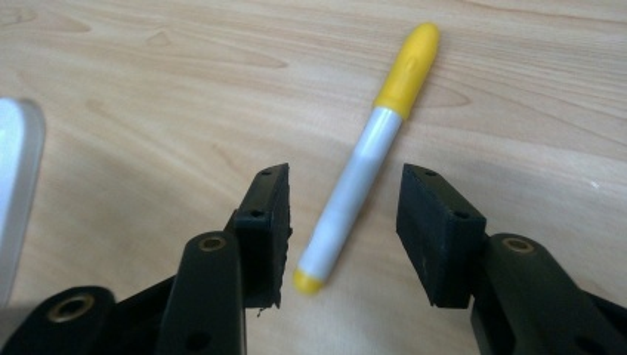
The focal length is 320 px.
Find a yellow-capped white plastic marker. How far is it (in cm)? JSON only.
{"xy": [365, 159], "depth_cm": 14.2}
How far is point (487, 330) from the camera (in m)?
0.065
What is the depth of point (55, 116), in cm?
23.5
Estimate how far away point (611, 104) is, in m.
0.129
